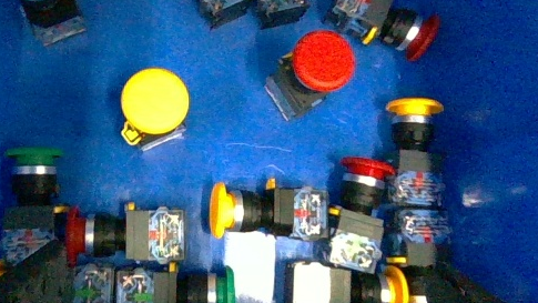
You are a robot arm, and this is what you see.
- Trading the positions of the red button seen at [324, 61] and the yellow button seen at [154, 98], which of them, the yellow button seen at [154, 98] or the red button seen at [324, 61], moves to the right?
a) the red button
b) the yellow button
- b
- In standard pixel coordinates, does the red button seen at [324, 61] have a smaller x-coordinate than the yellow button seen at [154, 98]?
a) yes
b) no
- b
